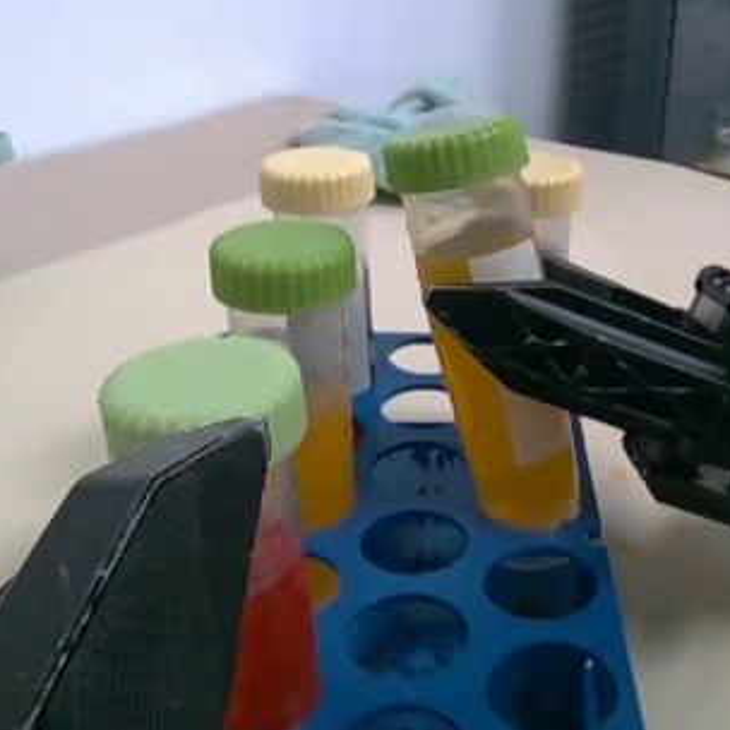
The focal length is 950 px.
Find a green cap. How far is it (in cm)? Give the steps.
Location: (181, 387)
Opposite edges: (99, 401), (303, 401)
Span in the image = 303 - 99 = 204 px
Physical span: about 3.3 cm
Distance = focal length * physical span / span in the image = 950 * 3.3 / 204 = 15.4 cm
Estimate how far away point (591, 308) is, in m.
0.226
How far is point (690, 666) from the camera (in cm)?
26.1
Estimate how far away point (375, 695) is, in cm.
19.4
